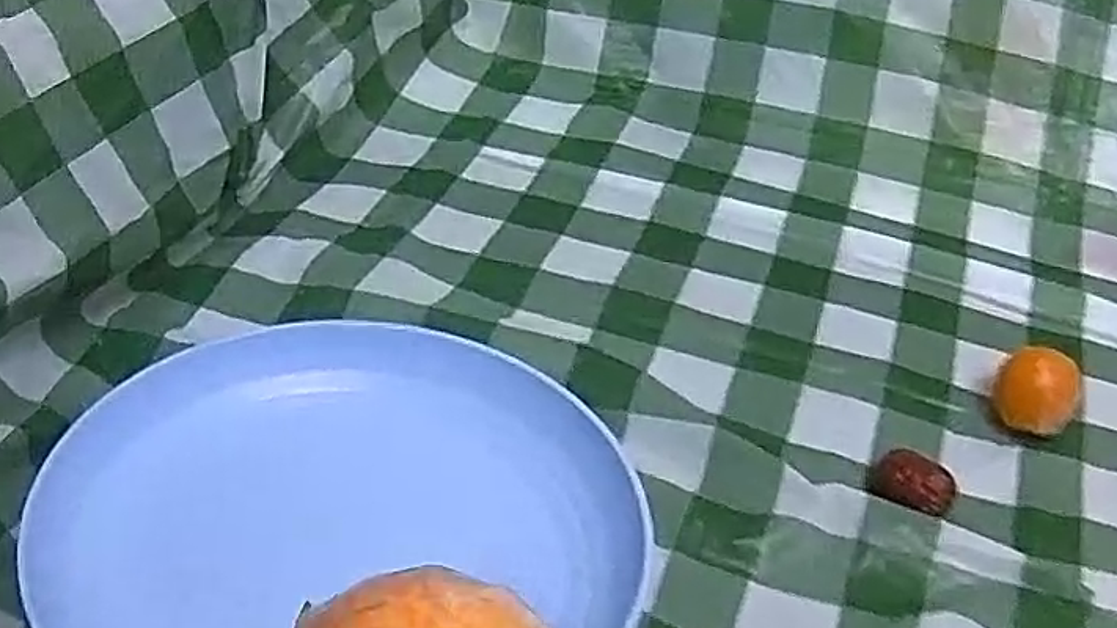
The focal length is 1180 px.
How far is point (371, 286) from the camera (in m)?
0.487
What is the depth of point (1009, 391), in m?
0.430
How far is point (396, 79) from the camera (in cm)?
61.0
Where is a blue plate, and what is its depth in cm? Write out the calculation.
Position in the image: (247, 476)
Edges: (18, 562), (628, 463)
Apparent span = sqrt((628 - 18)^2 + (562 - 463)^2) = 618 px
Physical span: about 20.0 cm
Depth = focal length * physical span / apparent span = 1180 * 20.0 / 618 = 38.2 cm
